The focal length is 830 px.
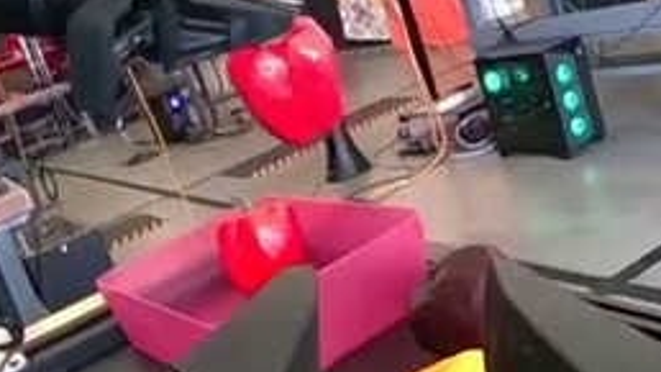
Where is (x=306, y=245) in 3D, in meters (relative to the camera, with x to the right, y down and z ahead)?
(-0.022, 0.052, 0.747)

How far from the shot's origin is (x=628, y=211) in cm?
288.0

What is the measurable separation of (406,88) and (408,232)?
453.9 cm

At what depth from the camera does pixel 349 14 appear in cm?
526.6

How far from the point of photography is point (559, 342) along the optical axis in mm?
82

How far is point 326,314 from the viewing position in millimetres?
567

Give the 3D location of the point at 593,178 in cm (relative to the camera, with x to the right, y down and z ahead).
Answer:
(103.2, -3.2, 330.8)

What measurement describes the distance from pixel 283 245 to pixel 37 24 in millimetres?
305

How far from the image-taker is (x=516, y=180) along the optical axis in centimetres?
358.9

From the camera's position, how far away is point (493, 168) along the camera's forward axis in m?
3.879

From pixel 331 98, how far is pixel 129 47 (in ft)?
0.433

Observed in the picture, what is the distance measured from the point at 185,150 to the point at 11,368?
4.887 meters

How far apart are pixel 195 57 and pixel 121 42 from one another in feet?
0.188

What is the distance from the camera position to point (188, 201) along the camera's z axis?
4.639m

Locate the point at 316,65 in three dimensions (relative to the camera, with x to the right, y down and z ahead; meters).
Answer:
(-0.009, -0.075, 0.516)

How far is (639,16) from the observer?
11.502 feet

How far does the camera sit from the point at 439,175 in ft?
13.295
